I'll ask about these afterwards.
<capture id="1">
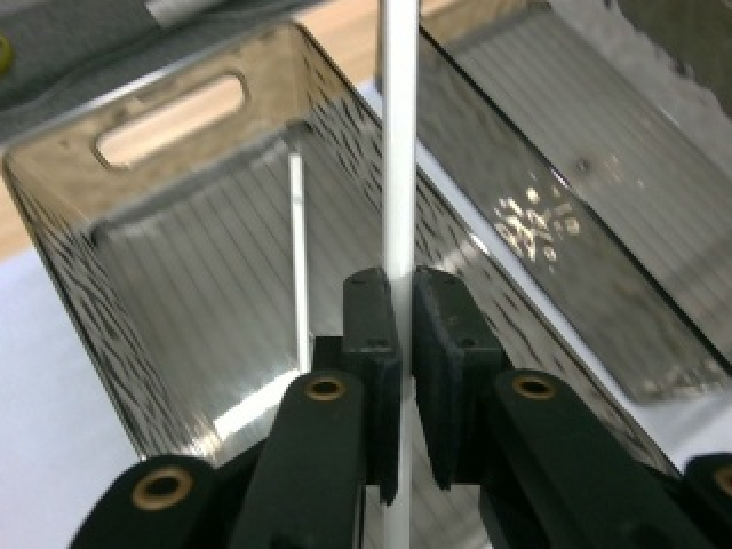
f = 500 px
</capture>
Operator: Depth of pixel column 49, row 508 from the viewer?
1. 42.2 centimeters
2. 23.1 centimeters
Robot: 2
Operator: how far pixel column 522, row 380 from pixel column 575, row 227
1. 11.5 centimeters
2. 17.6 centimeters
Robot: 2
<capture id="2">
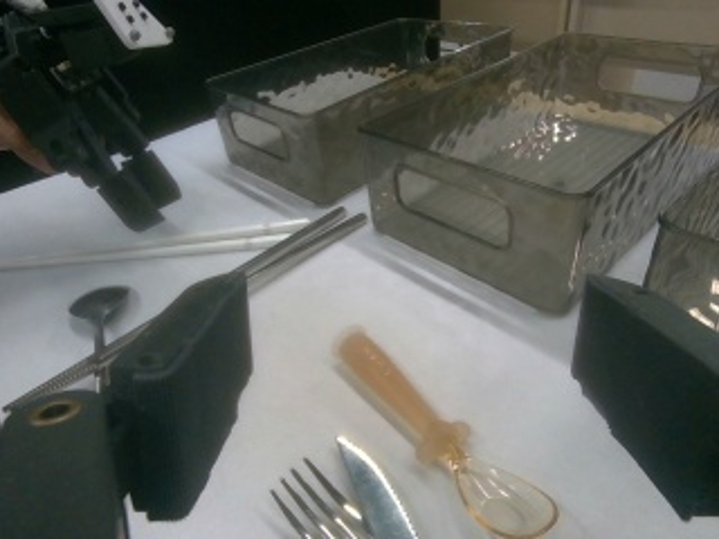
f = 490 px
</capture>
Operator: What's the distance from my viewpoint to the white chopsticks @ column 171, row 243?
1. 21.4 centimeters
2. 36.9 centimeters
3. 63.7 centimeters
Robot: 2
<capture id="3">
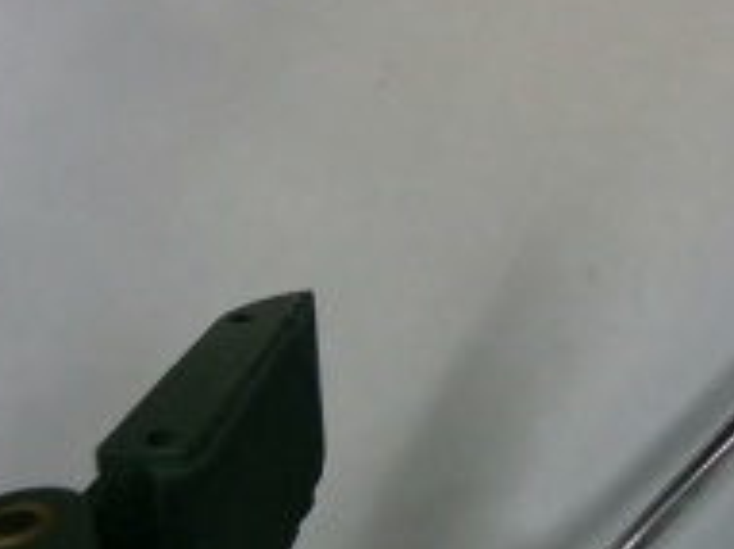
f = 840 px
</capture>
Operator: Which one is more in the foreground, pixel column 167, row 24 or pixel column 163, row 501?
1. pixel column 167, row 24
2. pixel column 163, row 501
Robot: 2
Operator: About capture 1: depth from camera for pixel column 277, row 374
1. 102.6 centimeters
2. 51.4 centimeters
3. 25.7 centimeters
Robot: 3
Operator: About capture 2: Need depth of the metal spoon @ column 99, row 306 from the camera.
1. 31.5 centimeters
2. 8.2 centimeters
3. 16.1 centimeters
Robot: 1
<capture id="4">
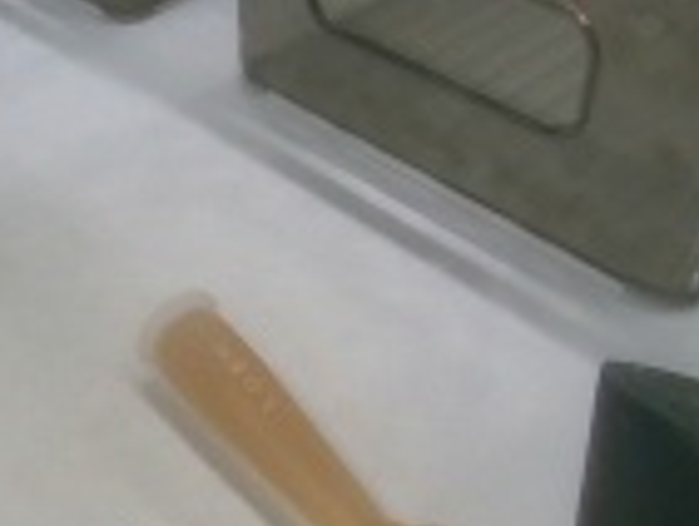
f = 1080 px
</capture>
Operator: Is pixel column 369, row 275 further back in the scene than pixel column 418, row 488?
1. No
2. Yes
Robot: 2
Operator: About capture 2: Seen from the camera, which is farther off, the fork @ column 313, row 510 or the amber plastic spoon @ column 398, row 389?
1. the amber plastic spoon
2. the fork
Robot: 1
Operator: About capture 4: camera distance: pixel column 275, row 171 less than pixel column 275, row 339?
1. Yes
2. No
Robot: 2
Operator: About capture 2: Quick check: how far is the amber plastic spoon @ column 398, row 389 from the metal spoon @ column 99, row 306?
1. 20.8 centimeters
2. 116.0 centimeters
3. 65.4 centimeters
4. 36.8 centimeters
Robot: 1
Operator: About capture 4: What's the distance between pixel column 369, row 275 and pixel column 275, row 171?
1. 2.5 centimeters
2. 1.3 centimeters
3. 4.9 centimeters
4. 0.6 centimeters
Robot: 3
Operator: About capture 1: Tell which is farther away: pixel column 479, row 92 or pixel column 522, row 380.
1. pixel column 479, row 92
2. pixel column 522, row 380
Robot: 1
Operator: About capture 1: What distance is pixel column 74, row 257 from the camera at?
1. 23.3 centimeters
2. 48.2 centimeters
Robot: 1
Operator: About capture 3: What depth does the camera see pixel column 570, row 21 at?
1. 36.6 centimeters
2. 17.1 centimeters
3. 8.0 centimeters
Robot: 2
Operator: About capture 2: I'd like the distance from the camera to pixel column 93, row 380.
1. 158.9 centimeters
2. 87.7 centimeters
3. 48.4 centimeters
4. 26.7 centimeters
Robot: 4
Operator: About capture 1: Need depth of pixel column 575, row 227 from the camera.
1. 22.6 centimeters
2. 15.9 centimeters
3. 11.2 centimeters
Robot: 1
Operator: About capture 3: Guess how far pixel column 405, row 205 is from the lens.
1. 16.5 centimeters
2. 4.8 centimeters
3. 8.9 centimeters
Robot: 1
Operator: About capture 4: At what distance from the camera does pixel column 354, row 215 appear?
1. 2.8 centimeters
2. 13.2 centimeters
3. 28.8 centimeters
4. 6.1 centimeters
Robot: 3
